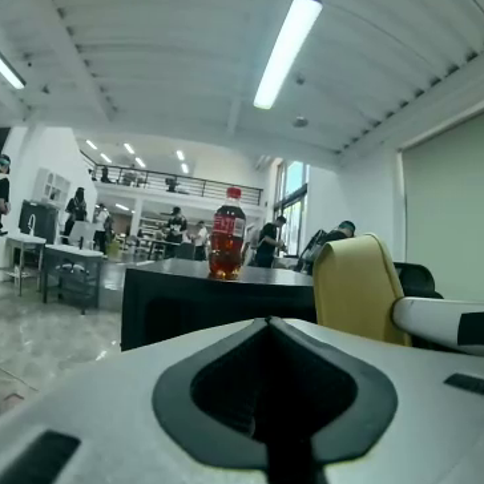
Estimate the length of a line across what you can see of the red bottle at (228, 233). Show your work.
Real span ≈ 6.0 cm
Endpoints: (210, 233), (245, 233)
Apparent span = 245 − 210 = 35 px
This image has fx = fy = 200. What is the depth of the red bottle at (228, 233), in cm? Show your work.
Distance = focal length × real span ÷ apparent span = 200 × 6.0 ÷ 35 = 34.3 cm
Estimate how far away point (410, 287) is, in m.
0.854
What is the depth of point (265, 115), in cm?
244.6
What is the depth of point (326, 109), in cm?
218.3
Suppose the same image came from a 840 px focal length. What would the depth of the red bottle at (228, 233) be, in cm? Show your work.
Distance = focal length × real span ÷ apparent span = 840 × 6.0 ÷ 35 = 144.0 cm
